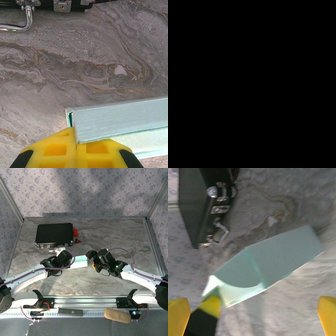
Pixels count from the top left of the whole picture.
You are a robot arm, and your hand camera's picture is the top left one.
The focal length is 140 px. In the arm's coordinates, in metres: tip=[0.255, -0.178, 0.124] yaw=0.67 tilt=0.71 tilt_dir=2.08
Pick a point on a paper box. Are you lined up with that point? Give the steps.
Paper box: pixel (127, 118)
Going straight down, the gripper lands at: (65, 127)
Gap right in the picture ~ 0.033 m
Gap up in the picture ~ 0.011 m
Picture right, in the arm's axes = (cos(yaw), sin(yaw)) = (cos(0.67), sin(0.67)) = (0.784, 0.621)
Picture up, in the arm's axes = (-sin(yaw), cos(yaw)) = (-0.621, 0.784)
Move = gap right * picture right + gap up * picture up = 0.033 * (0.784, 0.621) + 0.011 * (-0.621, 0.784) = (0.019, 0.029) m
Target = tip + move = (0.255, -0.178) + (0.019, 0.029) = (0.274, -0.149) m
Length of the move = sqrt(0.019**2 + 0.029**2) = 0.035 m
Lined up (within 0.02 m)? 0.035 >= 0.02, so no
